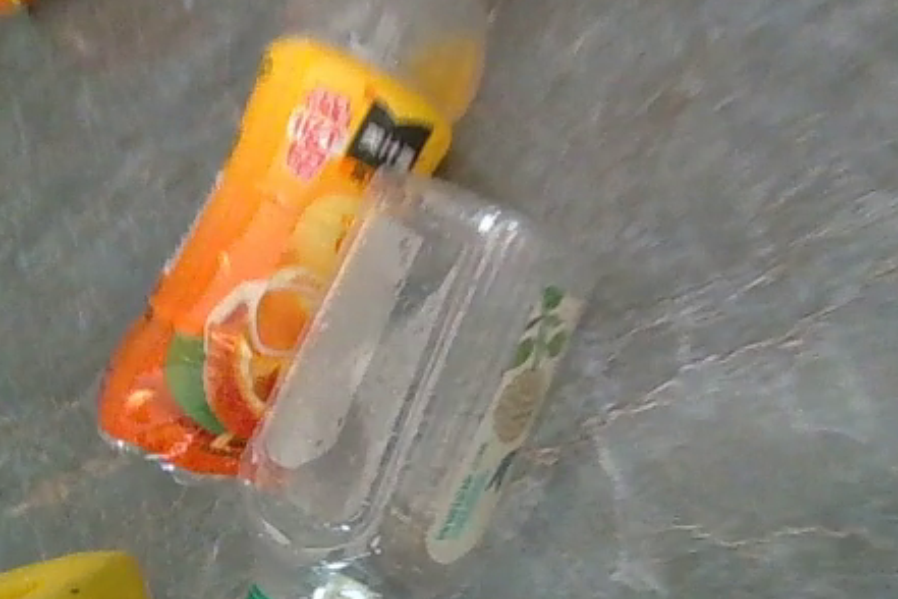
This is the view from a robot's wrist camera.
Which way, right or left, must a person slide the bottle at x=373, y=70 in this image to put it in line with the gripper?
right
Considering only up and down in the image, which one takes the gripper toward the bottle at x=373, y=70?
up
